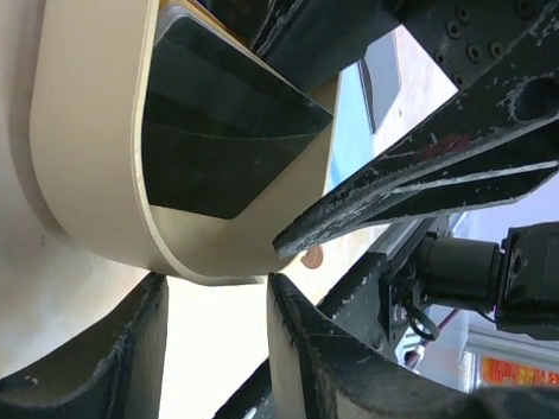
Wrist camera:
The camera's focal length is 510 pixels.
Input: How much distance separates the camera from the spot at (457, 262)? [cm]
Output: 45.3 cm
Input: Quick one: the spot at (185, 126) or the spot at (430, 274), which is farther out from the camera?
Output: the spot at (430, 274)
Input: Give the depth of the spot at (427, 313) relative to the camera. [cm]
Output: 49.2 cm
